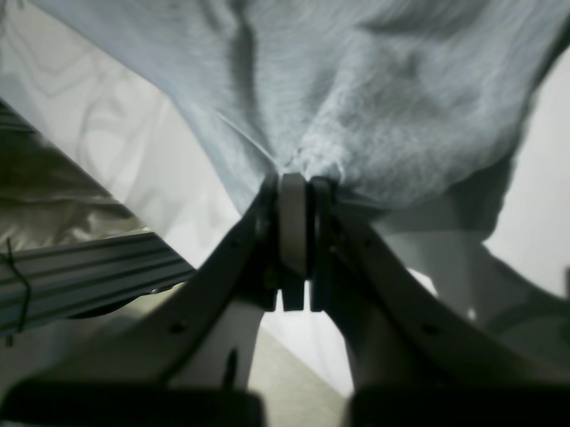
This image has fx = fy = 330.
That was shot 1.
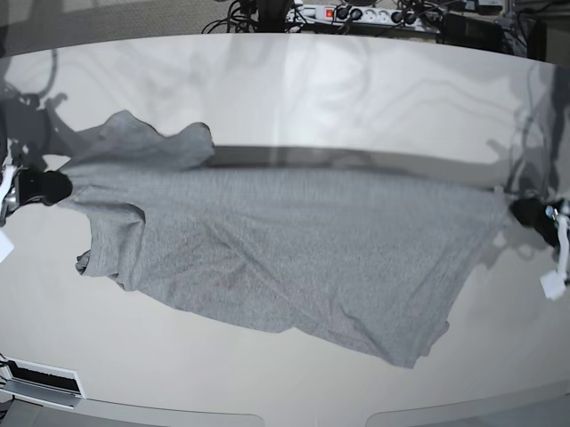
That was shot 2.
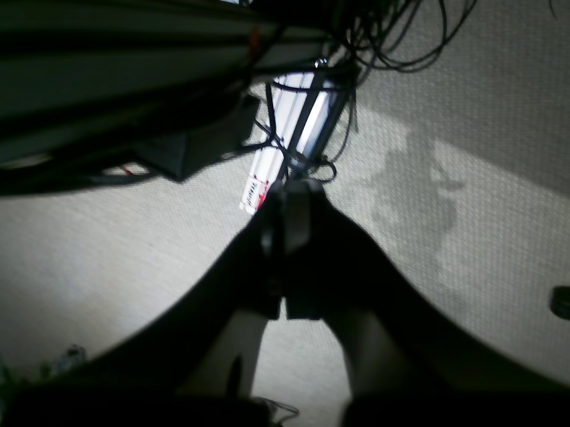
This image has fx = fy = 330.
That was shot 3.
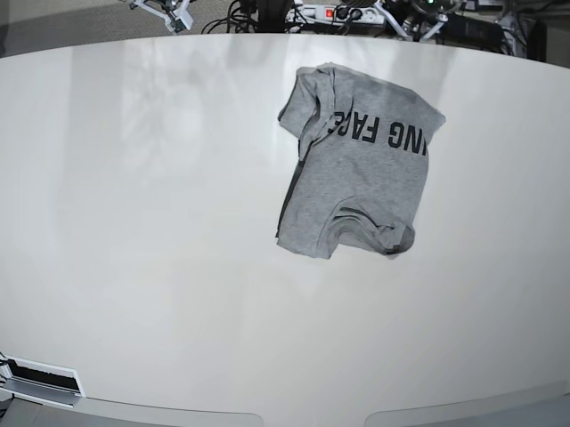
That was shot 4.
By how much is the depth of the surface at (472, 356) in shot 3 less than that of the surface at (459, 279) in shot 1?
164 mm

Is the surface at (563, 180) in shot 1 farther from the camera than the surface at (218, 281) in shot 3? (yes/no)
yes

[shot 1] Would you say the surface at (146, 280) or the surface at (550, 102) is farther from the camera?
the surface at (146, 280)

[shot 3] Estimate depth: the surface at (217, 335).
about 58 mm

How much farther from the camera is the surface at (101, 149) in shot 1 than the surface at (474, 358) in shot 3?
363 mm

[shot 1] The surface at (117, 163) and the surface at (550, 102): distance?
about 420 mm

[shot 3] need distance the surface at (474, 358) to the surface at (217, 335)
about 43 mm

